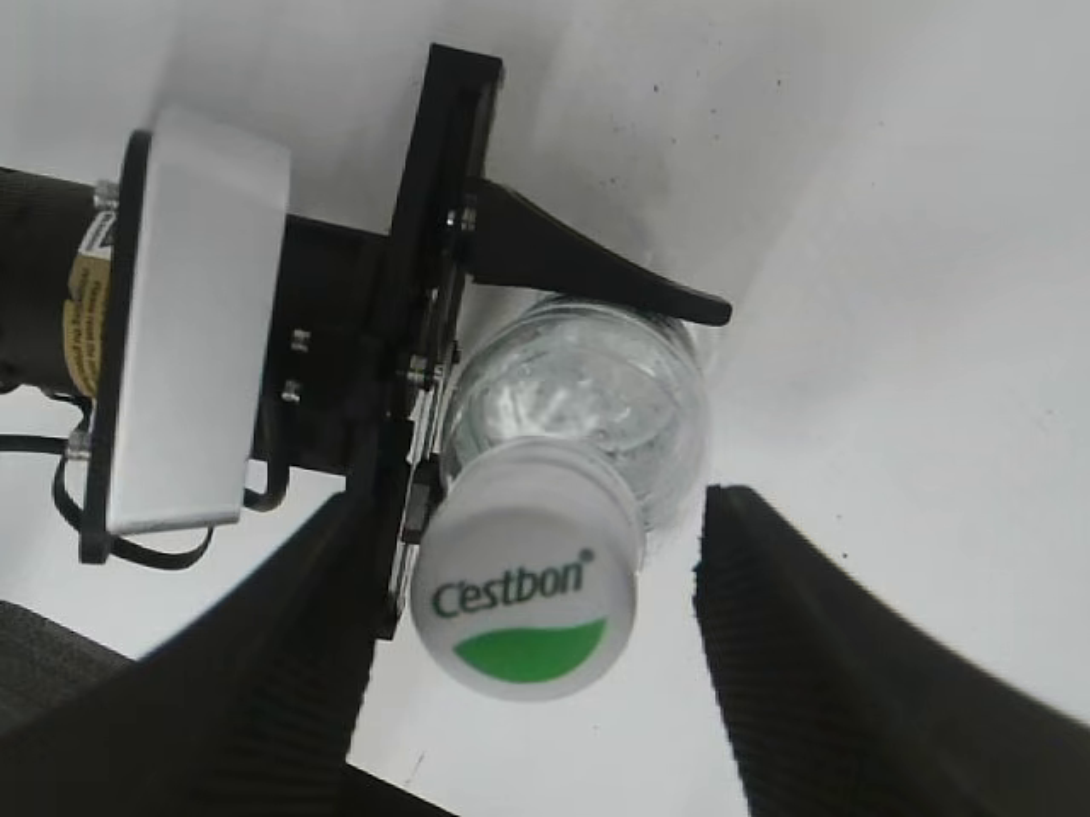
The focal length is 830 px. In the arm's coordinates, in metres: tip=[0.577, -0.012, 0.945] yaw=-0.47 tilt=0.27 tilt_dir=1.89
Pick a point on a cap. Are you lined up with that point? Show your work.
Cap: pixel (525, 584)
Spot straight below the gripper: (540, 552)
Error right in the image ≈ -0.001 m
Error up in the image ≈ -0.002 m
Image right, in the arm's axes = (cos(yaw), sin(yaw)) = (cos(-0.47), sin(-0.47)) = (0.892, -0.453)
Image up, in the arm's axes = (-sin(yaw), cos(yaw)) = (0.453, 0.892)
Move = error right × image right + error up × image up = -0.001 × (0.892, -0.453) + (-0.002) × (0.453, 0.892) = (-0.002, -0.001) m
New position = tip + move = (0.577, -0.012) + (-0.002, -0.001) = (0.575, -0.013) m
Distance to move = √((-0.002)² + (-0.001)²) = 0.002 m
Lined up (within 0.02 m)? 0.002 < 0.02, so yes
